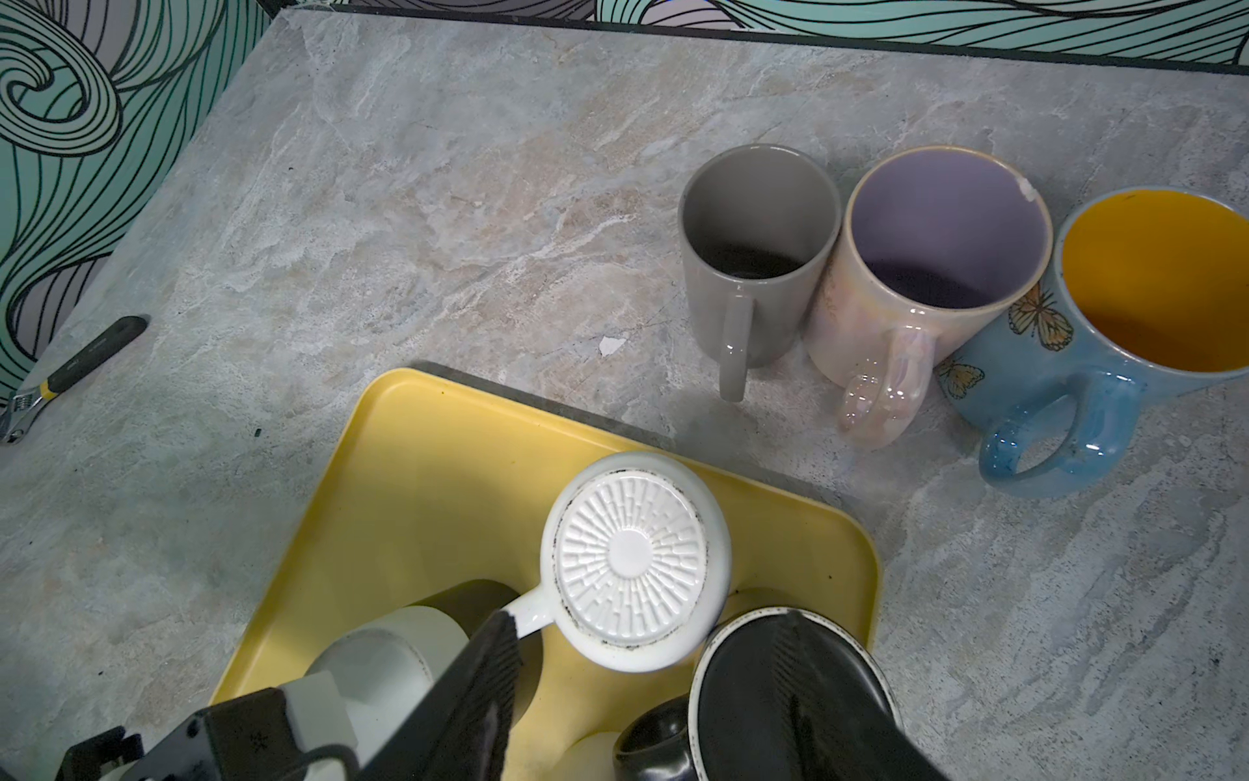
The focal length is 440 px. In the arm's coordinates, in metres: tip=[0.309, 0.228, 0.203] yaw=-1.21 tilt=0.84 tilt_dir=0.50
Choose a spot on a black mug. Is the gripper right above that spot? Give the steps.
Black mug: pixel (730, 717)
Spot straight below the gripper: (675, 597)
Offset right in the image: about 0.021 m
Offset up in the image: about -0.039 m
Image right, in the arm's axes = (cos(yaw), sin(yaw)) = (cos(-1.21), sin(-1.21)) = (0.353, -0.936)
Image up, in the arm's axes = (-sin(yaw), cos(yaw)) = (0.936, 0.353)
Move = offset right * image right + offset up * image up = 0.021 * (0.353, -0.936) + (-0.039) * (0.936, 0.353) = (-0.029, -0.033) m
Goal = tip + move = (0.309, 0.228) + (-0.029, -0.033) = (0.280, 0.195) m
Length of the move = sqrt((-0.029)^2 + (-0.033)^2) = 0.044 m
Lined up (within 0.02 m)? 0.044 >= 0.02, so no
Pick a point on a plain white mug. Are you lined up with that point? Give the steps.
Plain white mug: pixel (385, 655)
Spot straight below the gripper: (675, 597)
Offset right in the image: about -0.133 m
Offset up in the image: about -0.023 m
Image right, in the arm's axes = (cos(yaw), sin(yaw)) = (cos(-1.21), sin(-1.21)) = (0.353, -0.936)
Image up, in the arm's axes = (-sin(yaw), cos(yaw)) = (0.936, 0.353)
Move = offset right * image right + offset up * image up = -0.133 * (0.353, -0.936) + (-0.023) * (0.936, 0.353) = (-0.068, 0.116) m
Goal = tip + move = (0.309, 0.228) + (-0.068, 0.116) = (0.241, 0.344) m
Length of the move = sqrt((-0.068)^2 + 0.116^2) = 0.134 m
Lined up (within 0.02 m)? 0.134 >= 0.02, so no
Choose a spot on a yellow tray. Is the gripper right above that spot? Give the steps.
Yellow tray: pixel (417, 473)
Spot straight below the gripper: (675, 597)
Offset right in the image: about -0.196 m
Offset up in the image: about 0.073 m
Image right, in the arm's axes = (cos(yaw), sin(yaw)) = (cos(-1.21), sin(-1.21)) = (0.353, -0.936)
Image up, in the arm's axes = (-sin(yaw), cos(yaw)) = (0.936, 0.353)
Move = offset right * image right + offset up * image up = -0.196 * (0.353, -0.936) + 0.073 * (0.936, 0.353) = (-0.001, 0.209) m
Goal = tip + move = (0.309, 0.228) + (-0.001, 0.209) = (0.308, 0.437) m
Length of the move = sqrt((-0.001)^2 + 0.209^2) = 0.209 m
Lined up (within 0.02 m)? 0.209 >= 0.02, so no
